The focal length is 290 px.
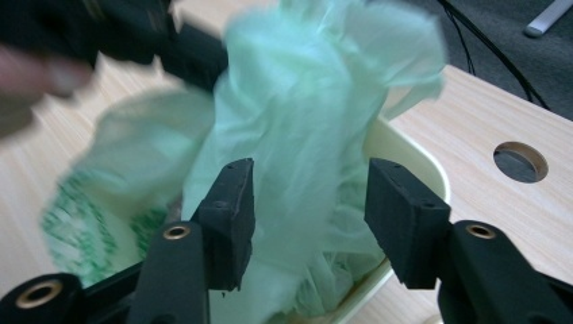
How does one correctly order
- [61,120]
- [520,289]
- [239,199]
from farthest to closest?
1. [61,120]
2. [239,199]
3. [520,289]

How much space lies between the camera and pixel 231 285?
0.239 feet

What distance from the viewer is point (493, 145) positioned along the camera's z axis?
31.4 centimetres

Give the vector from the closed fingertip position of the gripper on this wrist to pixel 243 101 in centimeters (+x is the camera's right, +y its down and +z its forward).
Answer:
(-2.8, -3.6, 2.2)

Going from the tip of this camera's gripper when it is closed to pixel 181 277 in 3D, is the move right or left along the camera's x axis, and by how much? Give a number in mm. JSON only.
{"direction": "left", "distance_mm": 27}

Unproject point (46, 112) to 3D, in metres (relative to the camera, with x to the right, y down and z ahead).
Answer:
(-0.324, -0.068, 0.394)

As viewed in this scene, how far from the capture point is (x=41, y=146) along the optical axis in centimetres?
36.6

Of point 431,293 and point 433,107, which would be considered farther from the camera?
point 433,107

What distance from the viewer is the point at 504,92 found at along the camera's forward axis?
1.149ft

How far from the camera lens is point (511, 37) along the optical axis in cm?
127.2

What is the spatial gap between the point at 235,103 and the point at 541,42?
1.640 metres

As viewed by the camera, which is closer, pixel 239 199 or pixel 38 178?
pixel 239 199

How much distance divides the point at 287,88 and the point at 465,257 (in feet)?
0.336

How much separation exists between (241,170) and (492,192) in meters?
0.294

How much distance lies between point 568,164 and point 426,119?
0.141 m

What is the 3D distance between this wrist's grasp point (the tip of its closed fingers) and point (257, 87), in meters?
0.051

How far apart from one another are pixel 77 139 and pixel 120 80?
10.4cm

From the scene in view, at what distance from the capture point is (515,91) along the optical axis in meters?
1.133

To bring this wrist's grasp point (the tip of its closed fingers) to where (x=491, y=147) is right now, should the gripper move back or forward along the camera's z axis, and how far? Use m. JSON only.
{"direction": "forward", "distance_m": 0.201}

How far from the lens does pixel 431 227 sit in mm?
73

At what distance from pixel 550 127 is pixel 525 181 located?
0.263ft

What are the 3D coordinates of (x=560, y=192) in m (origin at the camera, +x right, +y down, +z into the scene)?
(0.267, 0.029, 0.283)

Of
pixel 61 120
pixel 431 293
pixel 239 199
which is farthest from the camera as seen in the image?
pixel 61 120

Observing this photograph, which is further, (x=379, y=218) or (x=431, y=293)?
(x=431, y=293)

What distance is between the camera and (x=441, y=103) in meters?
0.349

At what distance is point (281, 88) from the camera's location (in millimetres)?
136

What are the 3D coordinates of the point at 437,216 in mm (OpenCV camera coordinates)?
(38, 13, 73)
